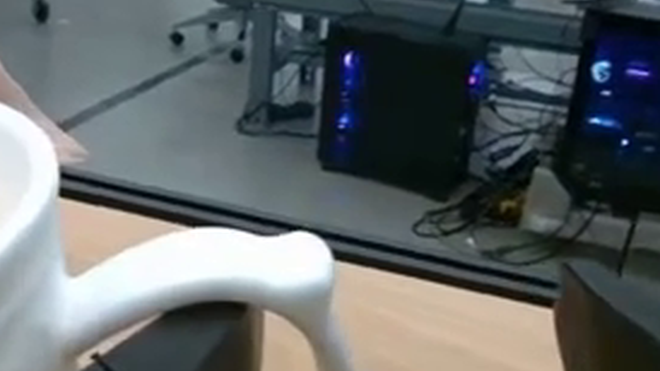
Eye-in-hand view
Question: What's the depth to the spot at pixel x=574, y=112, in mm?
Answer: About 2048 millimetres

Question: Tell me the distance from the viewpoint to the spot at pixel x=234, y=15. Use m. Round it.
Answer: About 3.74 metres

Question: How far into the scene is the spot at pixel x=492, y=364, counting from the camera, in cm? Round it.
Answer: About 22 centimetres

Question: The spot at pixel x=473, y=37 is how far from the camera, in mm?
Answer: About 2301 millimetres

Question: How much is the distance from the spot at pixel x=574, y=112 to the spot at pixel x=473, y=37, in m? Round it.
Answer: About 0.42 metres

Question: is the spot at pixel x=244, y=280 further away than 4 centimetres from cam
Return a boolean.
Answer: True

